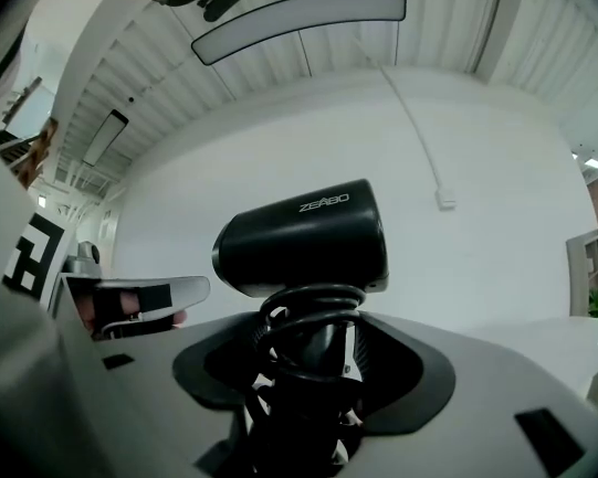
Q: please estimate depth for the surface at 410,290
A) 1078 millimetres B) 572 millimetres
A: B
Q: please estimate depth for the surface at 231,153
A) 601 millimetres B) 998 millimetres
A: B
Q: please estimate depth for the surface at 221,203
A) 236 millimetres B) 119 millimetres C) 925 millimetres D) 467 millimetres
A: C
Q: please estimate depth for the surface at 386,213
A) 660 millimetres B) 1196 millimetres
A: A
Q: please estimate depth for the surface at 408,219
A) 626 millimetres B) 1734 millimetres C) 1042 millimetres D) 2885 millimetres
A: A
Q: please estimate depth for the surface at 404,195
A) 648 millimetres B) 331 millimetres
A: A
